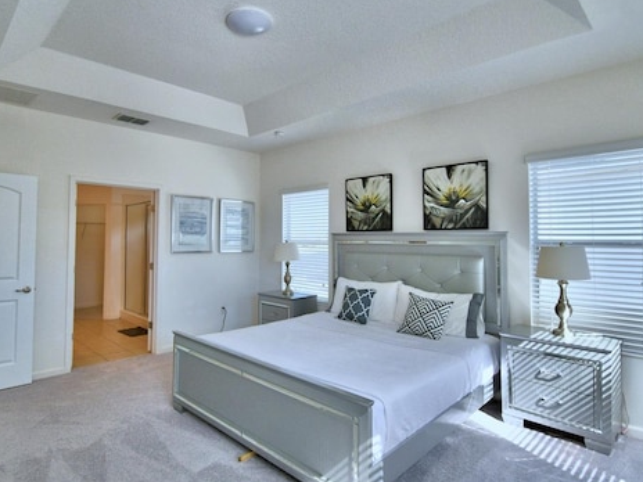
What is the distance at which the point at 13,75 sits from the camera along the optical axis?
3.12 meters

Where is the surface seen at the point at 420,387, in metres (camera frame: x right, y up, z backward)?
(0.55, -0.82, -2.38)

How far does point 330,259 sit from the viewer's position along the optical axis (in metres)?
4.99

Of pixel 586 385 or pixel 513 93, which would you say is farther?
pixel 513 93

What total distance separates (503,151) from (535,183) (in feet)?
1.26

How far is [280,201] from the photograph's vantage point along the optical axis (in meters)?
5.61

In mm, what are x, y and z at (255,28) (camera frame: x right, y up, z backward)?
(-472, 1521, -2863)

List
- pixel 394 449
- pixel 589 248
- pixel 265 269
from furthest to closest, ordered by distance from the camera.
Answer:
pixel 265 269, pixel 589 248, pixel 394 449

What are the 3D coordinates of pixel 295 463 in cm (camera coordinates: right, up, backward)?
(-15, -123, -234)

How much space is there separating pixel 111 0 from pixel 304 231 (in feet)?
11.0

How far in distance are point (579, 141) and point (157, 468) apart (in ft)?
12.1

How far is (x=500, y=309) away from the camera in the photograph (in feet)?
11.6

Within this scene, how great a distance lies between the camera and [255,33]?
2956 millimetres

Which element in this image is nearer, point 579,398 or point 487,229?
point 579,398

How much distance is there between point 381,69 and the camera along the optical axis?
3397 mm

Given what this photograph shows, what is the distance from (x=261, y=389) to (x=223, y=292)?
3124 mm

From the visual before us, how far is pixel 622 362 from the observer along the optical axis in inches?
120

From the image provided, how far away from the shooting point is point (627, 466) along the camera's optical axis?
262 centimetres

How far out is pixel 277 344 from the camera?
311 centimetres

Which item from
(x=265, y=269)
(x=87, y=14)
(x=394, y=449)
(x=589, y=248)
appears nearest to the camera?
(x=394, y=449)

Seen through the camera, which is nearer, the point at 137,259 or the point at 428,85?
the point at 428,85

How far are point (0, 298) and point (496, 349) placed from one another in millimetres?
4328

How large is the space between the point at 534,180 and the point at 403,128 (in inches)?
54.9
